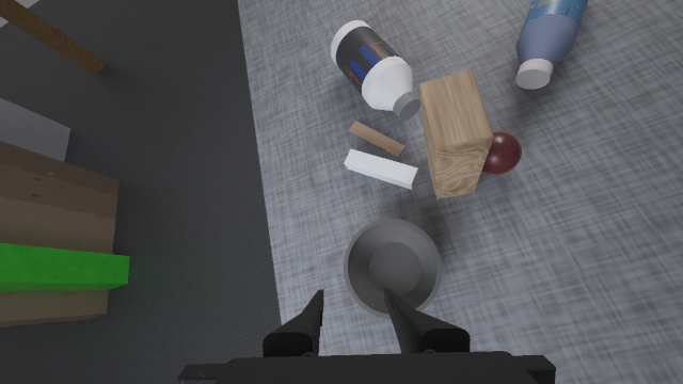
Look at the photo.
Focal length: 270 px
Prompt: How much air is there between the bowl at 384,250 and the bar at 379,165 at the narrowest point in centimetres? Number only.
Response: 5

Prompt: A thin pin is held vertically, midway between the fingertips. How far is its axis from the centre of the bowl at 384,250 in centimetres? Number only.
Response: 2

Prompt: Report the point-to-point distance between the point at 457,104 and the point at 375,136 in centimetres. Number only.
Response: 16

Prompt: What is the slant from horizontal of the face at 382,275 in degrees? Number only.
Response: 0

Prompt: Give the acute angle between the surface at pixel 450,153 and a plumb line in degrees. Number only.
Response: 0

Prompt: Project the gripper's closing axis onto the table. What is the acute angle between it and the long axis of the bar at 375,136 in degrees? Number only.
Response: 40

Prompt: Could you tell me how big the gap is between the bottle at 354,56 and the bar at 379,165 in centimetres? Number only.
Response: 5

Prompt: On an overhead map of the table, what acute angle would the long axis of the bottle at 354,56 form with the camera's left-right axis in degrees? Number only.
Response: 60

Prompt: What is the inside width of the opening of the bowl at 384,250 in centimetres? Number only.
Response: 8

